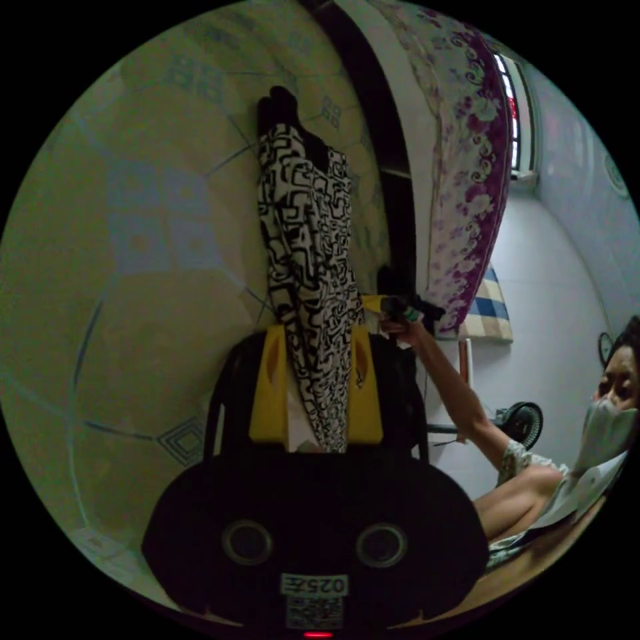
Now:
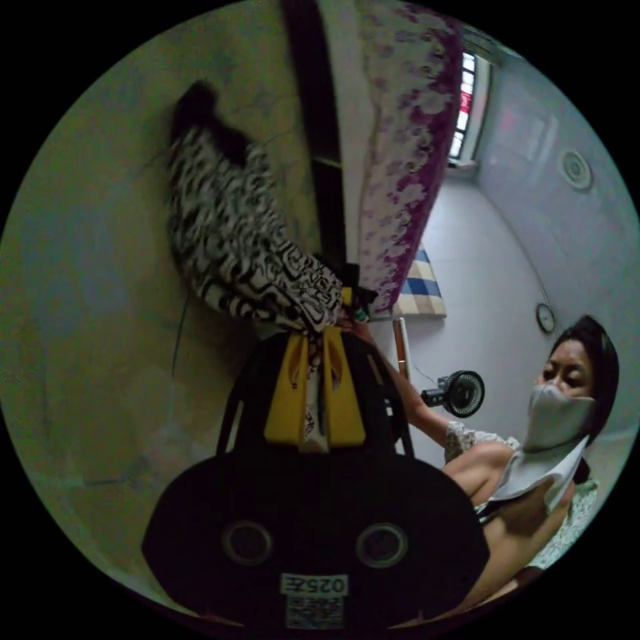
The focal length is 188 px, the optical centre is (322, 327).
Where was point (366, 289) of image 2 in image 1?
[433, 305]
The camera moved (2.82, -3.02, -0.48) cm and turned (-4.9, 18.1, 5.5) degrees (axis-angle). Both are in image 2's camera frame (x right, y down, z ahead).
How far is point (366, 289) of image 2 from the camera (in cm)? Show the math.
In image 1: (433, 305)
Lens distortion: too large to triangulate
Depth ≈ 121.8 cm
